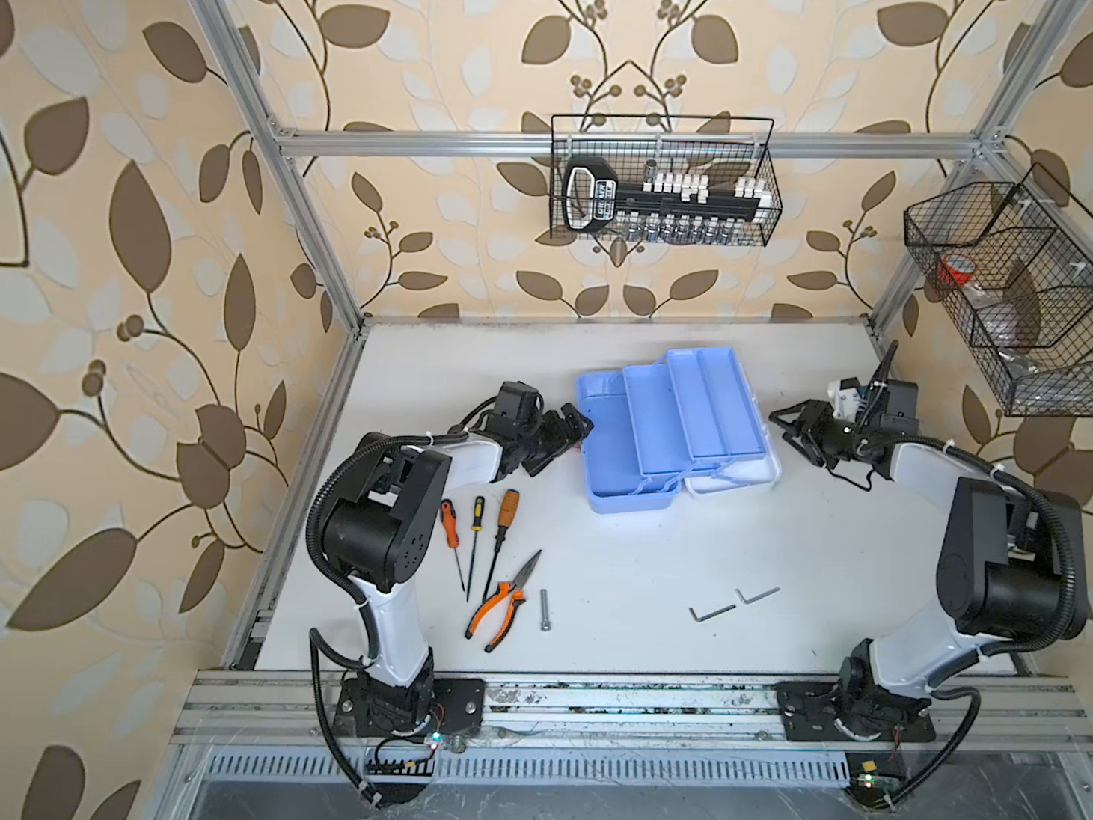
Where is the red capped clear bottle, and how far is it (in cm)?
(959, 272), 82.1 cm
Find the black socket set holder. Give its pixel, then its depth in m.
(666, 206), 0.852 m
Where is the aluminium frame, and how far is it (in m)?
(975, 150), 0.927 m
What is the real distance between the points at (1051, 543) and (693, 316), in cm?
83.6
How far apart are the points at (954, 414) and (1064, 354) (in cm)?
29.7
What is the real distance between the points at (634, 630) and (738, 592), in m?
0.17
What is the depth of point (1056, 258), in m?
0.76
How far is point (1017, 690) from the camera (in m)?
0.79
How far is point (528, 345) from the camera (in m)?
1.21
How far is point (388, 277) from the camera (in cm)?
118.1
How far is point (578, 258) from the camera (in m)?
1.14
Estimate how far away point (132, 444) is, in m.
0.66
